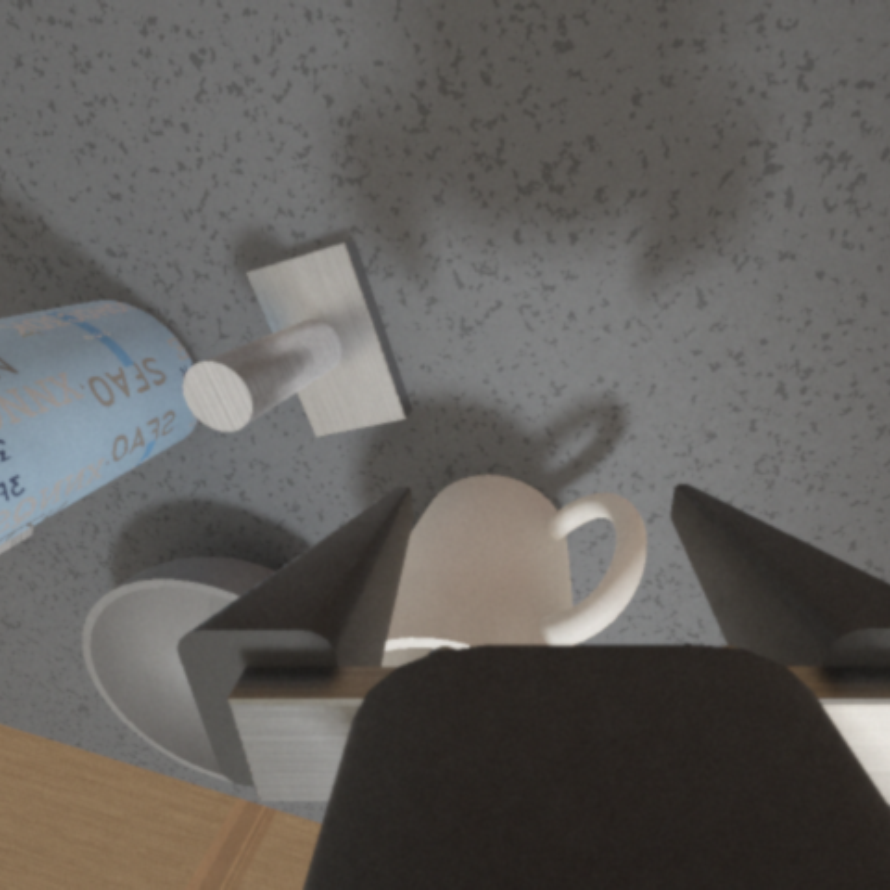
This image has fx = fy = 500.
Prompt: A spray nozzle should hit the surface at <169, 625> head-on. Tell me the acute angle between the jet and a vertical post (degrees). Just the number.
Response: 39

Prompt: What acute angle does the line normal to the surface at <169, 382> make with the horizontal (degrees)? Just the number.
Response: 0

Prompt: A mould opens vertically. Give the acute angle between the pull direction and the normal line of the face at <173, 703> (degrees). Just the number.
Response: 67

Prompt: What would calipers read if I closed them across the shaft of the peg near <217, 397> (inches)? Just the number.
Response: 0.9

